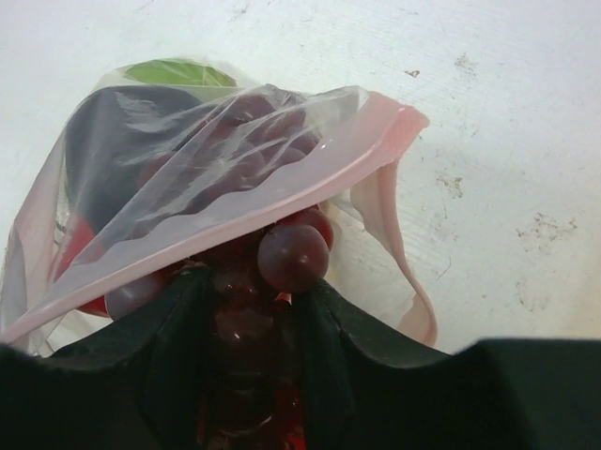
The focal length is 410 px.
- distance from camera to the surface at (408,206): 0.317 m.
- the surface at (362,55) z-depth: 0.340 m.
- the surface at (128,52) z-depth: 0.373 m.
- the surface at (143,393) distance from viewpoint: 0.061 m.
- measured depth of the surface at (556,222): 0.302 m.
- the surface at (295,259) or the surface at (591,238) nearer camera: The surface at (295,259).
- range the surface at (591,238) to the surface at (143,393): 0.325 m.
